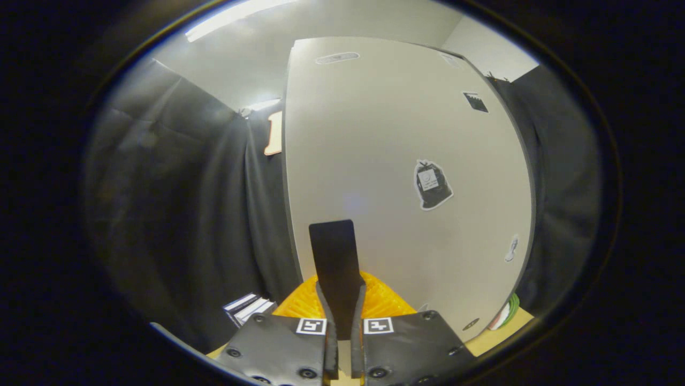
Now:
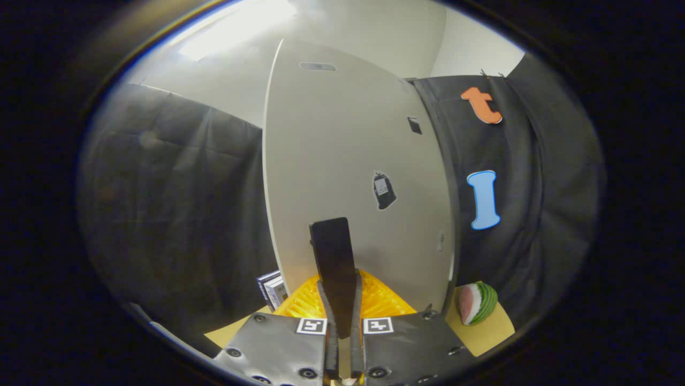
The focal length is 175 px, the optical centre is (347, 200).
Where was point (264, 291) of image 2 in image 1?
[235, 321]
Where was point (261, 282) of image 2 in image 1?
[230, 312]
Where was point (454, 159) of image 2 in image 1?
hidden
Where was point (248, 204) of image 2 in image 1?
[207, 203]
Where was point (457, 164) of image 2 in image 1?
hidden
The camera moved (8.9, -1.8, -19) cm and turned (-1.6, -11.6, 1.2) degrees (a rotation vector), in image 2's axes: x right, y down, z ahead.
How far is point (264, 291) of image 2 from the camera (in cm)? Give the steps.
Match in image 1: (235, 321)
Lens distortion: too large to triangulate
Depth ~ 57.7 cm
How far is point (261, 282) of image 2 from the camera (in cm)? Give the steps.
Match in image 1: (230, 312)
Lens distortion: too large to triangulate
Depth ~ 56.7 cm
